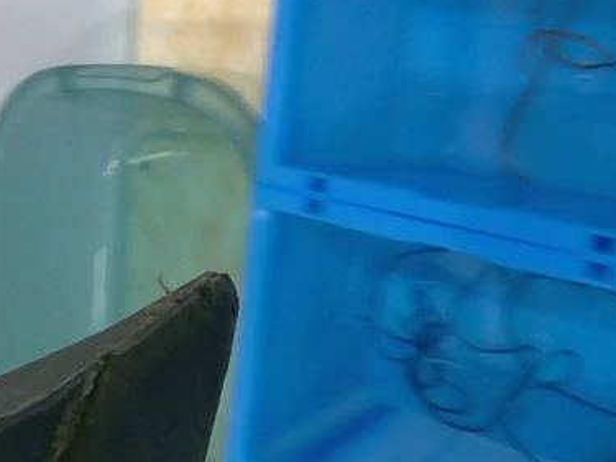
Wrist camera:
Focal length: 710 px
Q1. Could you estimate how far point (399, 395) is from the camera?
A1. 44.3 cm

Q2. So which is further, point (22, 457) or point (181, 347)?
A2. point (181, 347)

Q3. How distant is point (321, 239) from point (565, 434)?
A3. 17.4 cm

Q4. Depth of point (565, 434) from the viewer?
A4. 38.1 cm

